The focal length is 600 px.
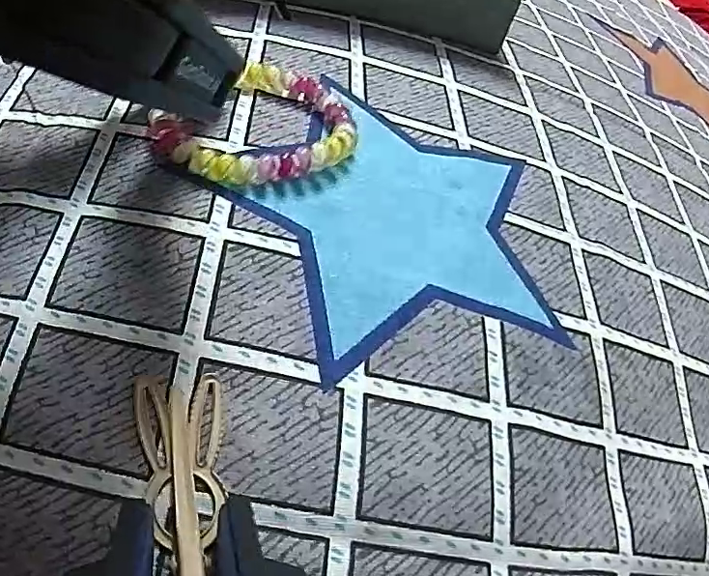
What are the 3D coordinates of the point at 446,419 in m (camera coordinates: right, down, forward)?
(0.026, 0.034, 0.156)

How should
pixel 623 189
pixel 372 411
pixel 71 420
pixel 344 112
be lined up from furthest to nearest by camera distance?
pixel 623 189 > pixel 344 112 > pixel 372 411 > pixel 71 420

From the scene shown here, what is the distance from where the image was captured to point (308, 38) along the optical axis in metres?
0.25

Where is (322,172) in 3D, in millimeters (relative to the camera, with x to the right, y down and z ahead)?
(-10, -39, 198)

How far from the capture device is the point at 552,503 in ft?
0.49

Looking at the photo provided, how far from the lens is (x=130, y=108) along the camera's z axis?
192 mm

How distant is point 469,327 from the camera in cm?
17.6

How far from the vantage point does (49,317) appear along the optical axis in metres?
0.14

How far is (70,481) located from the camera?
0.12m

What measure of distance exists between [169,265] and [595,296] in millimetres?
147

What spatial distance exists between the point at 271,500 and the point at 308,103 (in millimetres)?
149

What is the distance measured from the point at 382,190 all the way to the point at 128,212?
0.08 metres

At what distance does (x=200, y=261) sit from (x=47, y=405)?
0.192ft

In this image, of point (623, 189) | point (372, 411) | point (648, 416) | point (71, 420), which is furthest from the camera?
point (623, 189)

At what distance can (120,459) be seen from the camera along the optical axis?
0.12m

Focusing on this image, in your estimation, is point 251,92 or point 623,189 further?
point 623,189

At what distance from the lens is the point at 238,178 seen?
18.2 centimetres

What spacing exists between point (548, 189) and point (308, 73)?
106mm

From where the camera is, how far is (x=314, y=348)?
156mm

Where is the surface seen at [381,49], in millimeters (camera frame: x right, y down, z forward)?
(18, -109, 259)

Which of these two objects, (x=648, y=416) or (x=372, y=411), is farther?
(x=648, y=416)

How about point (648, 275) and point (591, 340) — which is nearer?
point (591, 340)

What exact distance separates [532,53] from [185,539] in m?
0.31
